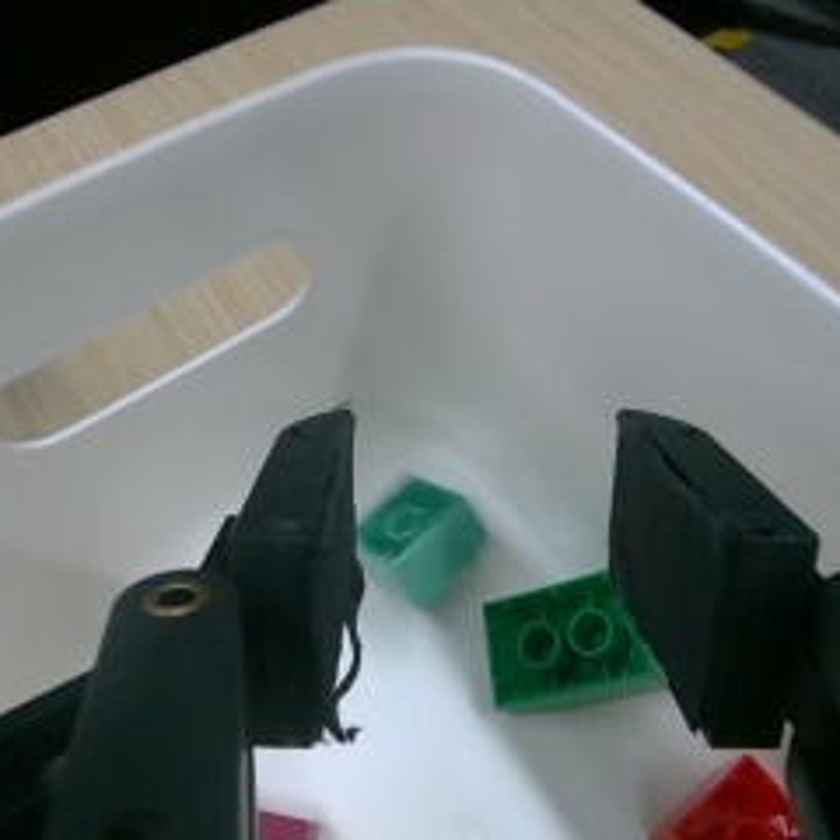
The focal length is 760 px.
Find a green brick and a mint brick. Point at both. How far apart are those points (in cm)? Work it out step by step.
Green brick: at (572, 645), depth ~ 21.4 cm
Mint brick: at (425, 540), depth ~ 23.3 cm
Offset across the image ~ 4.9 cm
Depth offset = 23.3 - 21.4 = 1.9 cm
Distance = sqrt(offset across the image**2 + depth offset**2) = sqrt(4.9**2 + 1.9**2) = 5.3 cm
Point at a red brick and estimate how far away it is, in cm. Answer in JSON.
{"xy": [733, 799], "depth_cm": 19.3}
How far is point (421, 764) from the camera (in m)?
0.223
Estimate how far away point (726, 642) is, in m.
0.074
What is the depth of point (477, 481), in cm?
26.0
